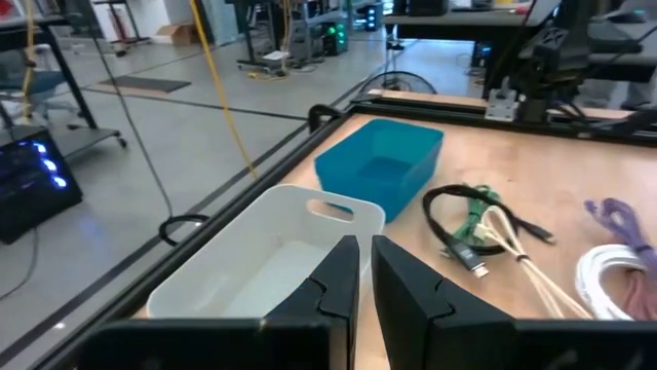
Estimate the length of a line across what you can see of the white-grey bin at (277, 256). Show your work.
Physical size ≈ 20.7 cm
Edges: (157, 287), (385, 213)
Size in pixels = √((385 − 157)² + (287 − 213)²) = 240 px
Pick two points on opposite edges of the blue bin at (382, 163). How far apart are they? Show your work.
Physical size ≈ 13.5 cm
Edges: (343, 140), (425, 182)
Size in pixels = √((425 − 343)² + (182 − 140)²) = 92 px
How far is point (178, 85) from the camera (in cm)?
414.2
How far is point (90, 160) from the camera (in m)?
2.60
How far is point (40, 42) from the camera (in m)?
2.29
